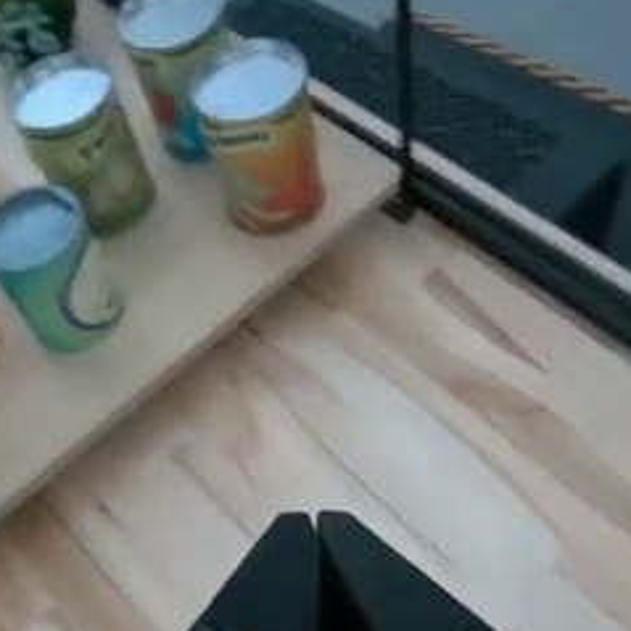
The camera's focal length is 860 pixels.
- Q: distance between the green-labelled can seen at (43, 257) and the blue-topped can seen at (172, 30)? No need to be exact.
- 170mm
